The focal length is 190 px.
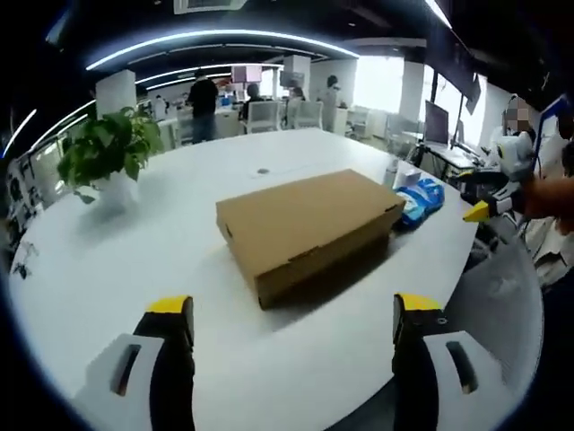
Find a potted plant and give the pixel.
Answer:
(106,157)

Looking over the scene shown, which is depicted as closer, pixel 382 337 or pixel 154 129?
pixel 382 337

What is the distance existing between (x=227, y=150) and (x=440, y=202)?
34.34 inches

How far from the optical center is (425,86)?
3017 millimetres

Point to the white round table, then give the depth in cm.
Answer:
[134, 261], 26.7 cm

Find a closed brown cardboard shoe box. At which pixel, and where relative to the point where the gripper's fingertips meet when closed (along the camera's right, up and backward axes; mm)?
[304,224], offset (16, 37, -122)

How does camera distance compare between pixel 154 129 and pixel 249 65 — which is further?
pixel 249 65

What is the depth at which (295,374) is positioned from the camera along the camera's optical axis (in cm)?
16.2

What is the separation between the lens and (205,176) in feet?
1.874

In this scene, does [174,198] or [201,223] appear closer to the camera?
[201,223]

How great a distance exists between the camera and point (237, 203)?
0.278 metres

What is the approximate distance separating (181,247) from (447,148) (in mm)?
1382

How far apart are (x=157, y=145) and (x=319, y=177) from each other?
503 mm

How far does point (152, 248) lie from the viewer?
0.303m

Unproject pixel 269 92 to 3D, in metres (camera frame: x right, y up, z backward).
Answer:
(-0.835, 4.115, -5.466)

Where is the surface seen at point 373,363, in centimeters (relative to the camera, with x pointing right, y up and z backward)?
(10.1, -18.9, -16.8)

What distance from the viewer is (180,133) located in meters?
2.541

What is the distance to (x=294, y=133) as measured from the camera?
3.635ft

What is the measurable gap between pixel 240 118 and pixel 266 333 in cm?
303.3

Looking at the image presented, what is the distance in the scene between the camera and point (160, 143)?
45.7 centimetres
